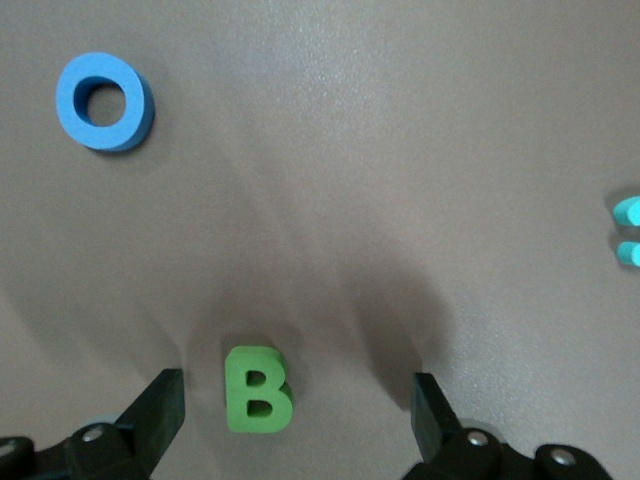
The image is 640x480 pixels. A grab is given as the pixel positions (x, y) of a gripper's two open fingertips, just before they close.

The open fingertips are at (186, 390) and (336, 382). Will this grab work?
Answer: Yes

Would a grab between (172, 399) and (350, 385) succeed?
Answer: Yes

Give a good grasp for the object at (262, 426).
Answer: [[201, 384], [322, 385]]

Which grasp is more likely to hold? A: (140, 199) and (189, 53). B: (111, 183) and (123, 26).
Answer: B

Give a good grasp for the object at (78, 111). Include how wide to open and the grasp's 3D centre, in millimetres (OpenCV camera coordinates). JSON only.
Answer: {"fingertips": [[86, 176], [134, 30]], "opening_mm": 54, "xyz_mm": [-76, -50, 137]}

